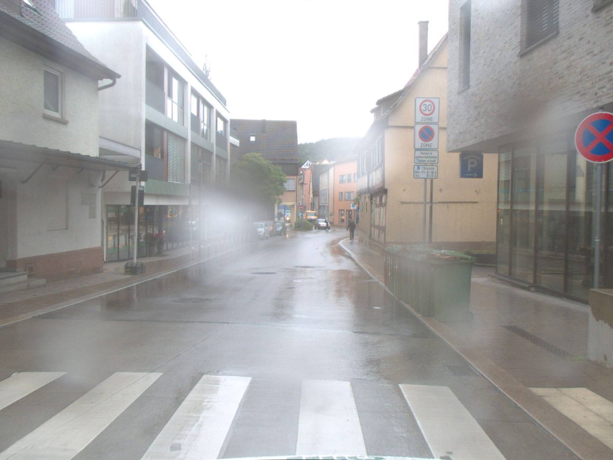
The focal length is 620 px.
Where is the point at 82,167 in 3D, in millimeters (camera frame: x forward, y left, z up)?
(16066, 5819, 1555)

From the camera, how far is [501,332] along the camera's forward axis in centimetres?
945

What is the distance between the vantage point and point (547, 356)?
776 cm

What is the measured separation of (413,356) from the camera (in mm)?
7659

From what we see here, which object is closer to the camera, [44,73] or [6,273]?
[6,273]

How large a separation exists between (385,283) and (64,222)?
29.3 ft

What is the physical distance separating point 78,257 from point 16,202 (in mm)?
3427

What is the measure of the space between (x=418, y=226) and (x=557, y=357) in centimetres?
2272

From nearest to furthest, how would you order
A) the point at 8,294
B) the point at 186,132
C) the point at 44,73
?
the point at 8,294, the point at 44,73, the point at 186,132

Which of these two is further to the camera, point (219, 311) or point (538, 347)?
point (219, 311)

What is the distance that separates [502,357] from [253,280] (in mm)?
10702

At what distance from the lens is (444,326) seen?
9924 millimetres

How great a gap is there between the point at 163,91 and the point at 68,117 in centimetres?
1182

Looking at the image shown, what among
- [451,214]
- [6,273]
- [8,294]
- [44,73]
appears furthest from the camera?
[451,214]

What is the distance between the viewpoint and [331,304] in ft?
41.7

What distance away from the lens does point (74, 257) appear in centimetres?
1716

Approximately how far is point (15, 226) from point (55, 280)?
2.19 m

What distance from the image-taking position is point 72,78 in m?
17.2

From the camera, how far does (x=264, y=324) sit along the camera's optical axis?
9.88m

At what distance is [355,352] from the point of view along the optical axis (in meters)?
7.84

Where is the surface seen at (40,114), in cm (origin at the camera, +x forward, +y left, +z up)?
(1547, 669, 277)

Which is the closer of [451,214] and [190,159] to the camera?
[451,214]

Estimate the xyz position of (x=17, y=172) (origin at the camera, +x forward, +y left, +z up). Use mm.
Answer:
(14354, 6723, 1277)
